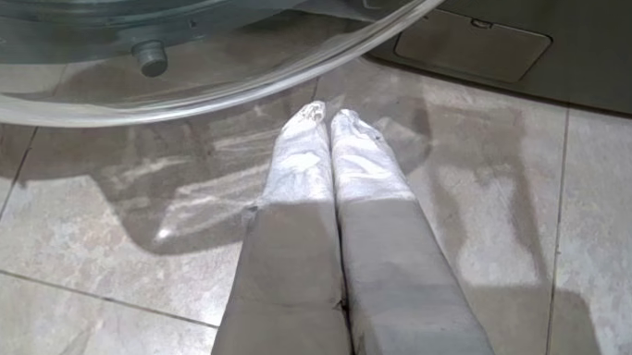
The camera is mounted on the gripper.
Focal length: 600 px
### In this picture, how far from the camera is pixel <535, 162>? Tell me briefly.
Roughly 79.9cm from the viewpoint.

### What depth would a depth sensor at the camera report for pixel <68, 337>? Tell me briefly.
Roughly 67.6cm.

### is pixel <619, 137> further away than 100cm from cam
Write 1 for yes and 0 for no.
0

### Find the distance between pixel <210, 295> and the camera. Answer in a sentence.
That's 70.7cm.

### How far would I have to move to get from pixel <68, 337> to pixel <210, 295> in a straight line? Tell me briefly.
Estimated: 16.9cm.

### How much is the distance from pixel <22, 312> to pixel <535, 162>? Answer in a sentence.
That's roughly 65.7cm.

